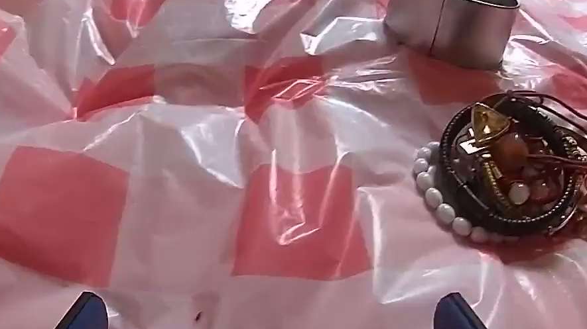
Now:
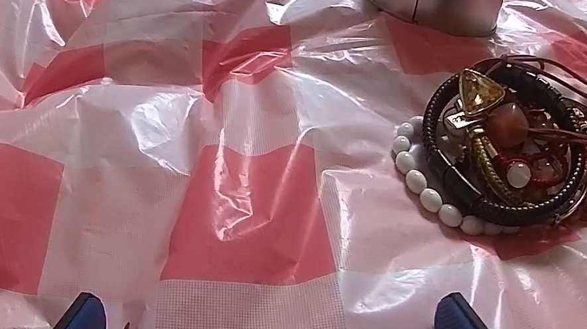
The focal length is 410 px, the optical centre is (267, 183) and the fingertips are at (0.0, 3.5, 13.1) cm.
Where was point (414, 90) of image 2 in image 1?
[431, 117]
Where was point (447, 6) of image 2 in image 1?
[460, 43]
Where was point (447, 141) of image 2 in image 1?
[459, 163]
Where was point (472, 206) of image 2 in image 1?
[480, 219]
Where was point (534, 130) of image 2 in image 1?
[533, 155]
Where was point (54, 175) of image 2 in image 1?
[121, 182]
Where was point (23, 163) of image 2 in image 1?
[93, 170]
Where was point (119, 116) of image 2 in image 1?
[178, 133]
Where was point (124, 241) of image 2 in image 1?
[188, 242]
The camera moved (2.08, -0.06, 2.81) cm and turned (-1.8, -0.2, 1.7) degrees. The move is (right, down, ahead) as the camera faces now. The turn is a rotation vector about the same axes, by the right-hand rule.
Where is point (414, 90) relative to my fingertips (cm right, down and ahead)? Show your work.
In image 1: (431, 117)
Lens distortion: too large to triangulate
Depth ≈ 19.4 cm
Right of the camera ≈ 7.4 cm
Down from the camera ≈ -4.7 cm
Offset = (right, down, depth) - fingertips = (7.4, -4.7, 19.4) - (0.0, 3.5, 13.1) = (7.4, -8.2, 6.3) cm
Would closing now pinch that exact spot? no
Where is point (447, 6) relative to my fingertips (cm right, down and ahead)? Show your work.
In image 1: (460, 43)
Lens distortion: too large to triangulate
Depth ≈ 21.1 cm
Right of the camera ≈ 10.7 cm
Down from the camera ≈ -10.6 cm
Offset = (right, down, depth) - fingertips = (10.7, -10.6, 21.1) - (0.0, 3.5, 13.1) = (10.7, -14.1, 8.0) cm
Would closing now pinch that exact spot? no
